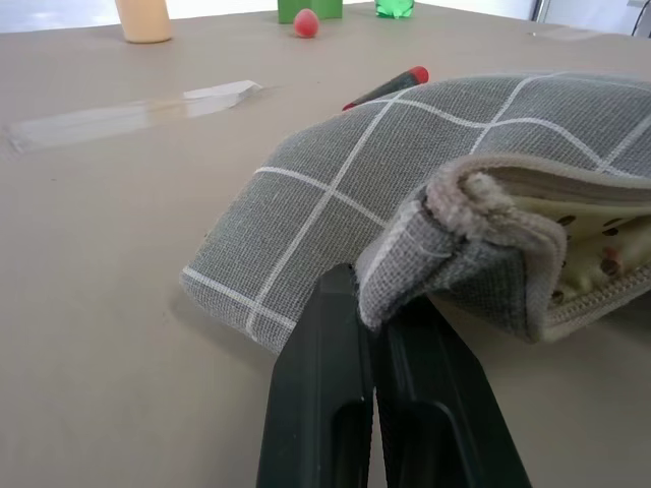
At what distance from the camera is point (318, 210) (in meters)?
0.111

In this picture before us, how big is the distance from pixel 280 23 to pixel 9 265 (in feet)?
1.864

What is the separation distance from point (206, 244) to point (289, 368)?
0.066m

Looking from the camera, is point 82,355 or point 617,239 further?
point 82,355

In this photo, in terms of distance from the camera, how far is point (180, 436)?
0.099 meters

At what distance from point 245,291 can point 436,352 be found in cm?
6.3

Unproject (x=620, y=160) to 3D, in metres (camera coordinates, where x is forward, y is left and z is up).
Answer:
(0.098, -0.074, 0.021)

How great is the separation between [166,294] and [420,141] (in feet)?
0.320

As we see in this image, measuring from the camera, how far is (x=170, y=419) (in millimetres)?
102

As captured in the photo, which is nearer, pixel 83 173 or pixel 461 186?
pixel 461 186

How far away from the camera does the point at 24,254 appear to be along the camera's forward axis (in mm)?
155

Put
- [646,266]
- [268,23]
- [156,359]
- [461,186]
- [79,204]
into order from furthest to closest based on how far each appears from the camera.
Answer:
[268,23] > [79,204] > [156,359] > [646,266] > [461,186]

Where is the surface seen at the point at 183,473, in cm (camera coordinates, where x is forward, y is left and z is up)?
(9.2, 3.3, -5.3)

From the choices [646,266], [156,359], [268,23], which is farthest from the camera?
[268,23]

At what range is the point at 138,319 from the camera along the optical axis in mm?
129

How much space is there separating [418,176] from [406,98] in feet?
0.087

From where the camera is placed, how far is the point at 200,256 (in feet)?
0.387

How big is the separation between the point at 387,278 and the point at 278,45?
1.578 ft

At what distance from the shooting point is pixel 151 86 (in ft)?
1.111

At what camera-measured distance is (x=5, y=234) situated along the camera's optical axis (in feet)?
0.547

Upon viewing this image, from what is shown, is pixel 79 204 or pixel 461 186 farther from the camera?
pixel 79 204

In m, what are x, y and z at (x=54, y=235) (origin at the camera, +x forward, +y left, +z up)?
(0.166, 0.114, 0.004)

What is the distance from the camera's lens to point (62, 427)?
101 mm
